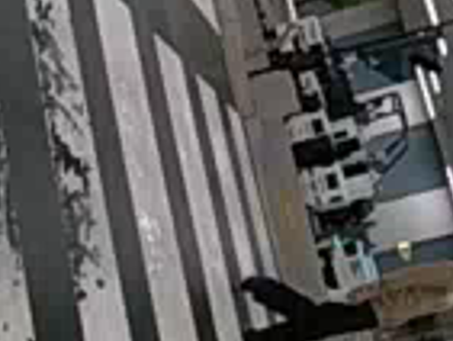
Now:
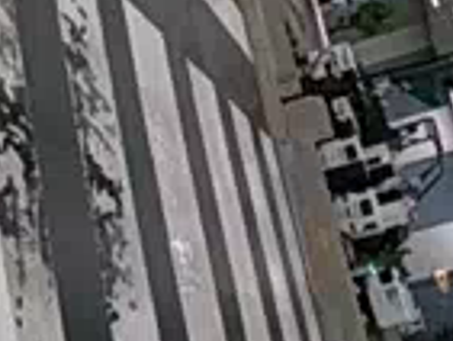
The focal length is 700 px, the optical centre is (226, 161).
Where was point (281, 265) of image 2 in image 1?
[247, 240]
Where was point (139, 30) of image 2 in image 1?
[105, 3]
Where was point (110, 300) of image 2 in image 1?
[78, 279]
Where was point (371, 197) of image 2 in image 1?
[336, 171]
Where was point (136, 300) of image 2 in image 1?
[103, 279]
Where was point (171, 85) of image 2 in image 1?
[138, 59]
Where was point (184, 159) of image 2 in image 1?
[152, 136]
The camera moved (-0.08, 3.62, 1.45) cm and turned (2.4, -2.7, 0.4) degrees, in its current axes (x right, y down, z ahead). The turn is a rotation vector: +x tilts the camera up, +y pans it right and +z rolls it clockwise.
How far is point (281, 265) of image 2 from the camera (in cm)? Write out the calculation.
Same point in image 1: (247, 240)
Lens distortion: small
Without the rotation = (247, 240) rotated by (-2.4, 2.7, -0.4) degrees = (281, 270)
Disparity in y = 270 - 265 = 5 px, too small to triangulate
Depth by eye ≈ 547.6 cm
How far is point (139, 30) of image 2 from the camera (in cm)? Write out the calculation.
Same point in image 1: (105, 3)
Lens distortion: small
Without the rotation = (105, 3) rotated by (-2.4, 2.7, -0.4) degrees = (139, 35)
Disparity in y = 35 - 30 = 5 px, too small to triangulate
Depth by eye ≈ 366.9 cm
